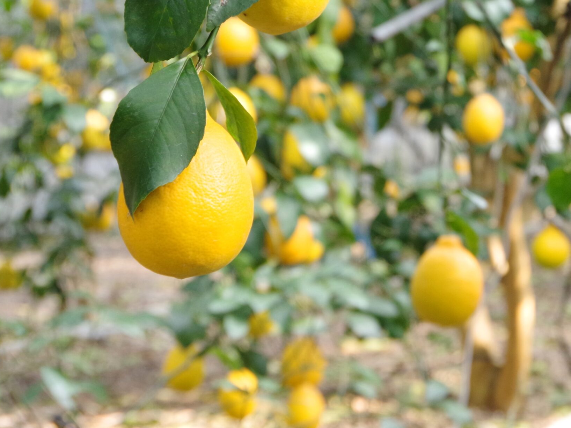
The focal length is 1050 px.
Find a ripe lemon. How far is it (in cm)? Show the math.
Position in the image: (193, 212)
Edges: (147, 268), (241, 153)
Span in pixels = sqrt((241 - 147)**2 + (268 - 153)**2) = 149 px
Actual span ~ 8.3 cm
Depth = focal length * actual span / span in pixels = 1050 * 8.3 / 149 = 58.5 cm
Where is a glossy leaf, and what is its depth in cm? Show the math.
Position in the image: (158, 130)
Edges: (129, 209), (188, 59)
Span in pixels = sqrt((188 - 129)**2 + (209 - 59)**2) = 161 px
Actual span ~ 8.0 cm
Depth = focal length * actual span / span in pixels = 1050 * 8.0 / 161 = 52.2 cm
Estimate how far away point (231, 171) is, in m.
0.601
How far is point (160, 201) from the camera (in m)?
0.579
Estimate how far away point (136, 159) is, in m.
0.521
